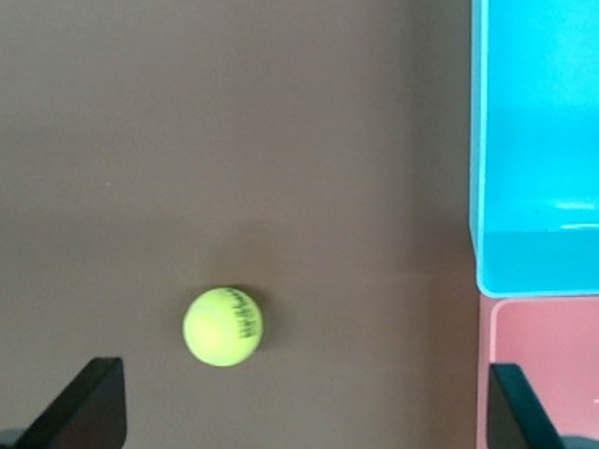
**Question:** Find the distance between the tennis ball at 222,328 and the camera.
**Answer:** Estimated at 52.2 cm.

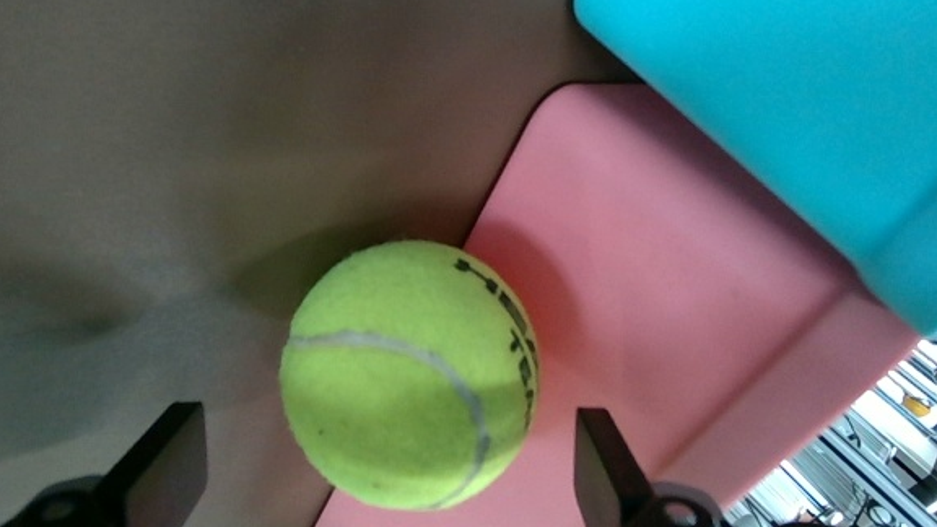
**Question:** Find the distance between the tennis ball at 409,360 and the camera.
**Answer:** Estimated at 13.3 cm.

